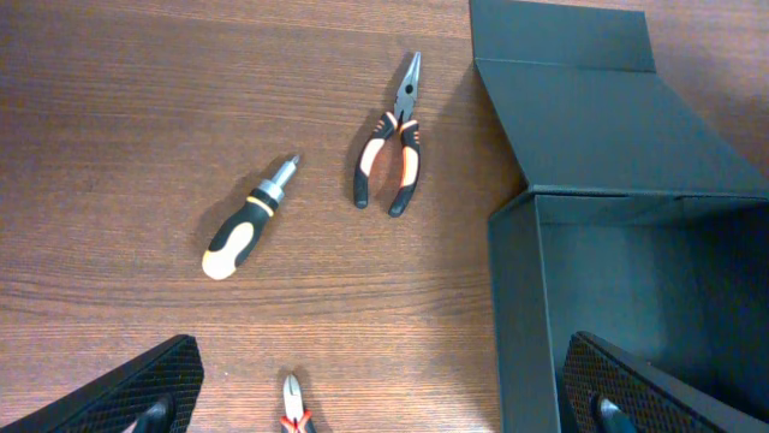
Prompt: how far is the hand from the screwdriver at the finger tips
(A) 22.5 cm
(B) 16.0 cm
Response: A

